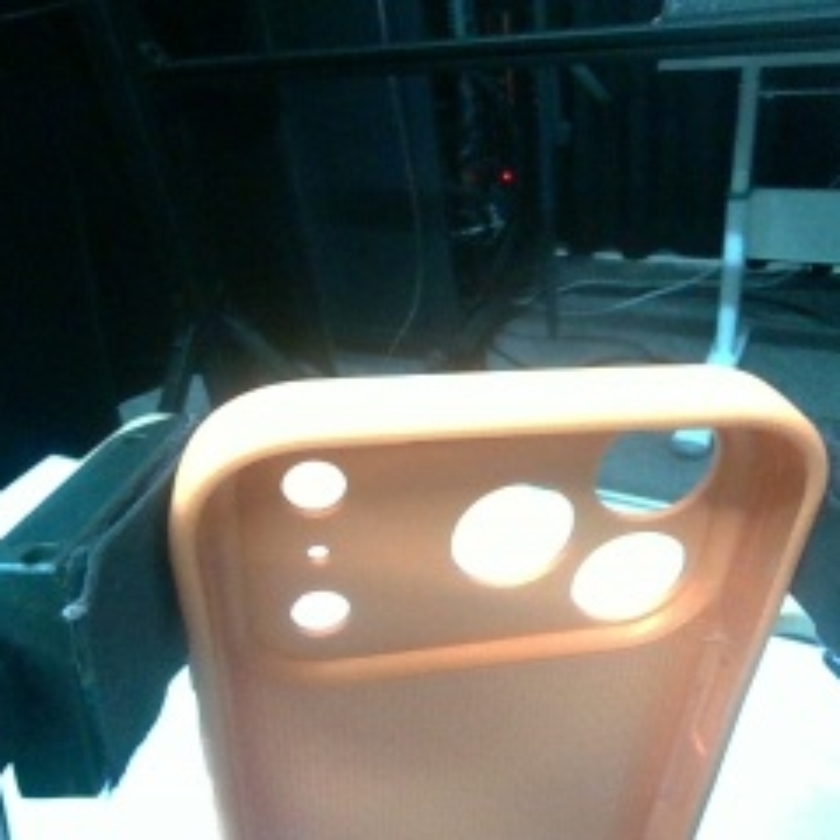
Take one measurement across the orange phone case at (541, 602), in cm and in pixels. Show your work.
Real size ≈ 6.6 cm
Edge pixels: (183, 602), (778, 602)
Size in the image = 778 − 183 = 595 px
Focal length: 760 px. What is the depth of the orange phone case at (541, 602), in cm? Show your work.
Depth = focal length × real size ÷ size in the image = 760 × 6.6 ÷ 595 = 8.4 cm
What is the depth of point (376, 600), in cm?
8.8
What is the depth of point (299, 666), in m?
0.091
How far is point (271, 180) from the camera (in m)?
1.436
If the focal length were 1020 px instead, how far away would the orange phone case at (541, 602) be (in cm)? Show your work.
Depth = focal length × real size ÷ size in the image = 1020 × 6.6 ÷ 595 = 11.3 cm
